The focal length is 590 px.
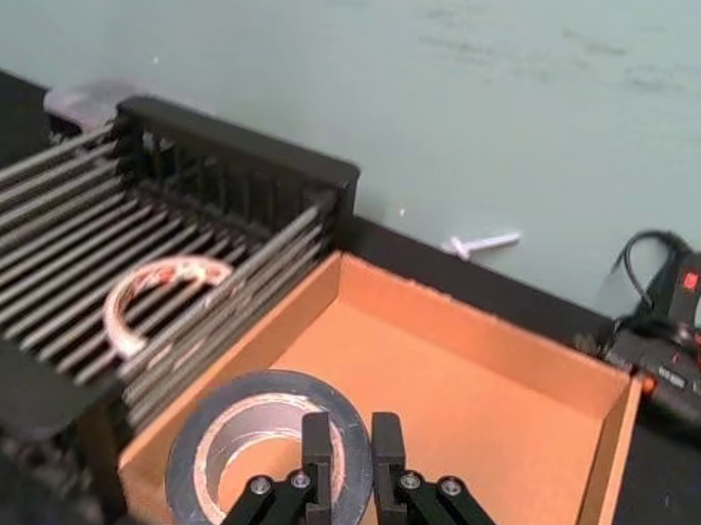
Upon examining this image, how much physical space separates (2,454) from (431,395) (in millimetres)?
241

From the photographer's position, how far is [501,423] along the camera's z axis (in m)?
0.349

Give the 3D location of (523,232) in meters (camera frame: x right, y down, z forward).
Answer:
(0.133, -0.024, 0.454)

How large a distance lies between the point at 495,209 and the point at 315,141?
172mm

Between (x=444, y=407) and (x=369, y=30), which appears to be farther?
(x=369, y=30)

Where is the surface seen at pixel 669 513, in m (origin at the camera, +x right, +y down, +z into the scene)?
(0.166, 0.132, 0.311)

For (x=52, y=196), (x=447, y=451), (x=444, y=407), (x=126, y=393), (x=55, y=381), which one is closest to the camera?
(x=55, y=381)

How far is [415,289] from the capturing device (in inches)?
15.19

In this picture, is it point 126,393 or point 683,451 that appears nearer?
point 126,393

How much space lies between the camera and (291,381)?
190 mm

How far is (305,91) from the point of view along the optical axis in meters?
0.503

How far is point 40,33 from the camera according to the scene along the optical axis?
2.204 ft

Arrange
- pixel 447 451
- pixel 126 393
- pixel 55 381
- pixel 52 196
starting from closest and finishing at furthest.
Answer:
pixel 55 381, pixel 126 393, pixel 447 451, pixel 52 196

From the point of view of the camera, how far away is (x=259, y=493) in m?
0.151

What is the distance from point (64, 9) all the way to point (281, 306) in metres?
0.493

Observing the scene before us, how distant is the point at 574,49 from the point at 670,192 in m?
0.111

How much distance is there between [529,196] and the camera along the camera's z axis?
0.436 meters

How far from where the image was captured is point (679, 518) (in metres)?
0.310

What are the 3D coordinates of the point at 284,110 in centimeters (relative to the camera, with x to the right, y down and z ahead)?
(-6.0, -13.8, 52.7)

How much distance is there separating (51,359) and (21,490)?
0.275ft

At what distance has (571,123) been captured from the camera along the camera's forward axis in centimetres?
39.5

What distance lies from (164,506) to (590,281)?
0.335 m

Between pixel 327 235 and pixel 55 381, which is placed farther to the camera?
pixel 327 235
